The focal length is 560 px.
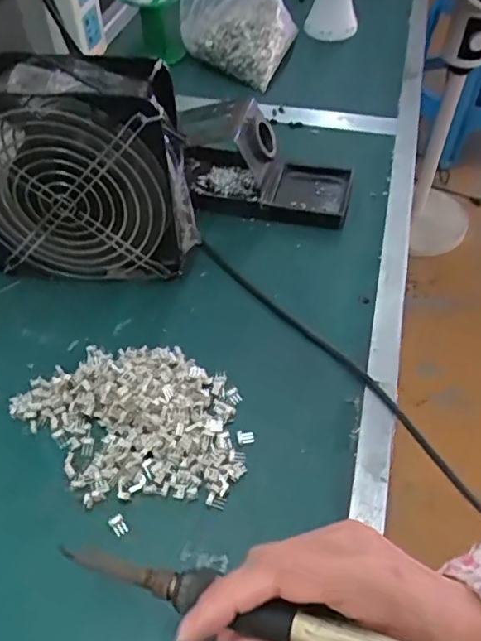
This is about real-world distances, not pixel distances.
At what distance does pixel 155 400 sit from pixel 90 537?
0.294 ft

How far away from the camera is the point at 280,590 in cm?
22.1

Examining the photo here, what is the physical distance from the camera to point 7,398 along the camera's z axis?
36.6 centimetres

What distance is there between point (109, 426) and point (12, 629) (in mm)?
120

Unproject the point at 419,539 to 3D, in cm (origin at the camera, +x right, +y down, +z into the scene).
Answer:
(32.1, 39.3, 99.3)

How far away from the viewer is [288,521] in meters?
0.31

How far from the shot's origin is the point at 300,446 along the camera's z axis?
34.2 centimetres

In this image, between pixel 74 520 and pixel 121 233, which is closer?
pixel 74 520

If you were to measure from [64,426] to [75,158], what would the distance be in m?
0.17

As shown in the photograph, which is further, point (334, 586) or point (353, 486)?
point (353, 486)

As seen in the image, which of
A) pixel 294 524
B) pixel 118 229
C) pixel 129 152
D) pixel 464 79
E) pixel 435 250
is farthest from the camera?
pixel 435 250

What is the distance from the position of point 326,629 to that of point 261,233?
321mm

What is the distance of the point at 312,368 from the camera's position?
0.38 meters

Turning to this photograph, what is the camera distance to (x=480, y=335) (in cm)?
144.6

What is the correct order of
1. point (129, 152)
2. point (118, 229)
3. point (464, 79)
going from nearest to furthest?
point (129, 152) → point (118, 229) → point (464, 79)

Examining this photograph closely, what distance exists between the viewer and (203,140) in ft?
1.53

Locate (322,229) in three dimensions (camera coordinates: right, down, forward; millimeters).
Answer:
(69, -76, 472)

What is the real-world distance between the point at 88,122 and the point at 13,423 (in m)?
0.19

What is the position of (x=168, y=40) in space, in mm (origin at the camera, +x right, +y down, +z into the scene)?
(-83, -321, 651)

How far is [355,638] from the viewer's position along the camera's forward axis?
215 mm

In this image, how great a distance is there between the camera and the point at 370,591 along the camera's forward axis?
22.5cm

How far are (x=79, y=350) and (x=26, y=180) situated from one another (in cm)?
11.9
